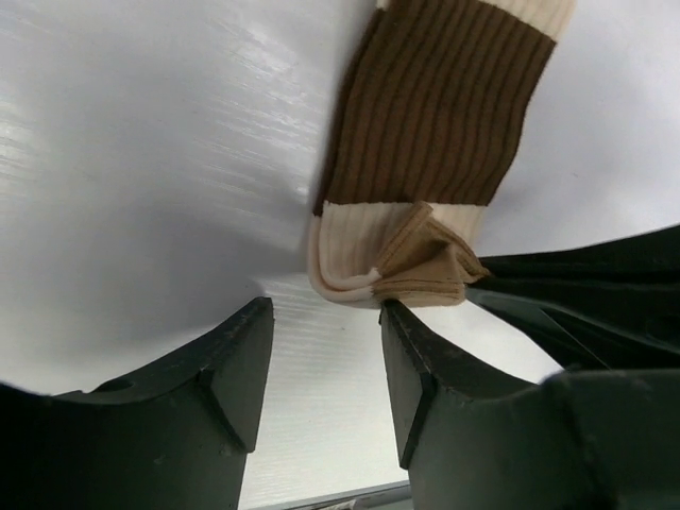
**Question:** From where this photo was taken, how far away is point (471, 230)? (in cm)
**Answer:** 17.4 centimeters.

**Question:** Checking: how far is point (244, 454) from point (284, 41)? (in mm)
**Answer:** 110 millimeters.

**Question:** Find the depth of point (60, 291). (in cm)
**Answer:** 11.6 centimeters.

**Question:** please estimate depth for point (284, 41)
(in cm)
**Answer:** 11.1 centimeters.

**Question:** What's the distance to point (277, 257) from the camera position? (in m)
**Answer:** 0.143 meters.

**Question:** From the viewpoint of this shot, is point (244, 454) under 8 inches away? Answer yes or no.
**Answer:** Yes.

